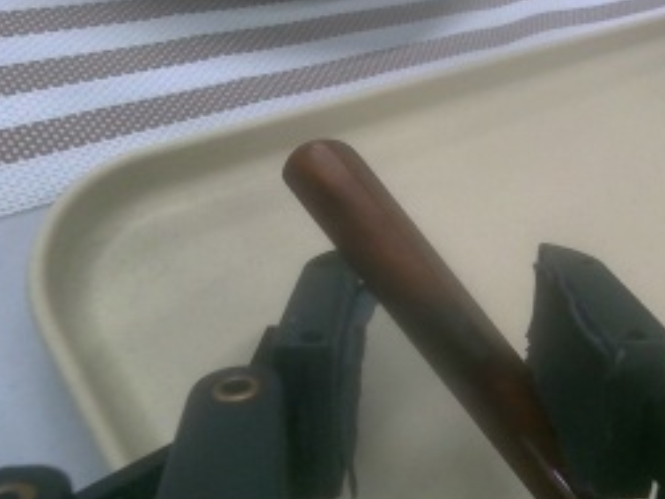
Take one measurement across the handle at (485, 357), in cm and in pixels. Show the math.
Physical span ≈ 1.2 cm
Edge pixels: (448, 387), (506, 341)
Span in pixels = √((506 - 448)² + (387 - 341)²) = 74 px
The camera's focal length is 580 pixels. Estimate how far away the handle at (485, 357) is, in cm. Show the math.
Depth = focal length × physical span / span in pixels = 580 × 1.2 / 74 = 9.4 cm
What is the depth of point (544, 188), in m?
0.183
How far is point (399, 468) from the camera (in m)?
0.116
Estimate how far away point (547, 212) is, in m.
0.177
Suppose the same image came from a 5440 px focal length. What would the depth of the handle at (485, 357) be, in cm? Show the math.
Depth = focal length × physical span / span in pixels = 5440 × 1.2 / 74 = 88.2 cm
